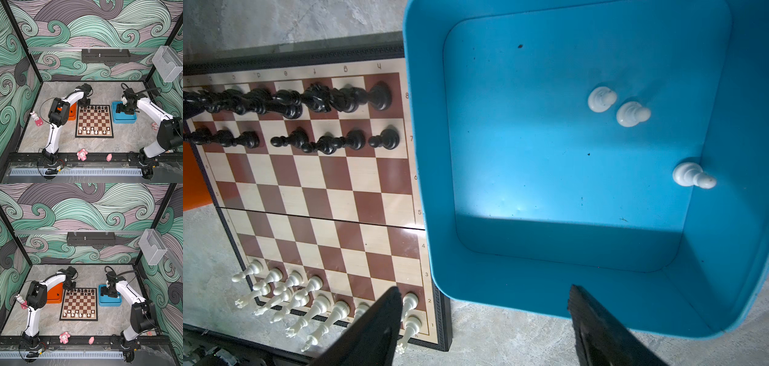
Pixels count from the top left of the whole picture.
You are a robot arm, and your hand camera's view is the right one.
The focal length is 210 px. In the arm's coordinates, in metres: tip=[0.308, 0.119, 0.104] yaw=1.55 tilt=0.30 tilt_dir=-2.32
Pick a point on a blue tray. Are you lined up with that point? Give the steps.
Blue tray: pixel (579, 259)
Going straight down, the gripper lands at: (505, 210)
Error right in the image ≈ 0.065 m
Error up in the image ≈ -0.037 m
Image right, in the arm's axes = (cos(yaw), sin(yaw)) = (cos(1.55), sin(1.55)) = (0.021, 1.000)
Image up, in the arm's axes = (-sin(yaw), cos(yaw)) = (-1.000, 0.021)
Move = error right * image right + error up * image up = 0.065 * (0.021, 1.000) + (-0.037) * (-1.000, 0.021) = (0.038, 0.064) m
New position = tip + move = (0.308, 0.119) + (0.038, 0.064) = (0.346, 0.183) m
Distance to move = sqrt(0.038^2 + 0.064^2) = 0.074 m
Lined up (within 0.02 m)? 0.074 >= 0.02, so no
